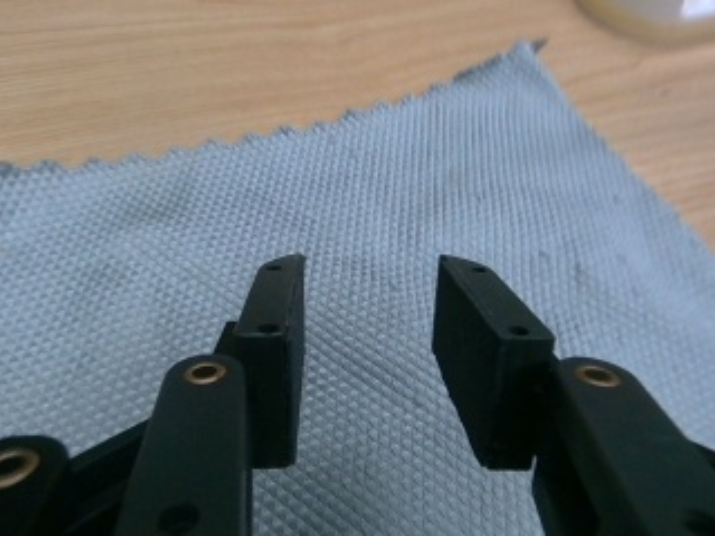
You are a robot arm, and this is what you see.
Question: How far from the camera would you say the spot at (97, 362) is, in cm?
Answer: 14.3 cm

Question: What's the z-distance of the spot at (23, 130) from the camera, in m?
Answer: 0.183 m

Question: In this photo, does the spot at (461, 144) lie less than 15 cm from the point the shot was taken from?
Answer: no

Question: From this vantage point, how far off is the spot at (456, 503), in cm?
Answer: 14.6 cm

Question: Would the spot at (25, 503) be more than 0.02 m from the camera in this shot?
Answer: yes

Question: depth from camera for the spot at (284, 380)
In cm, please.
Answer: 7.7 cm

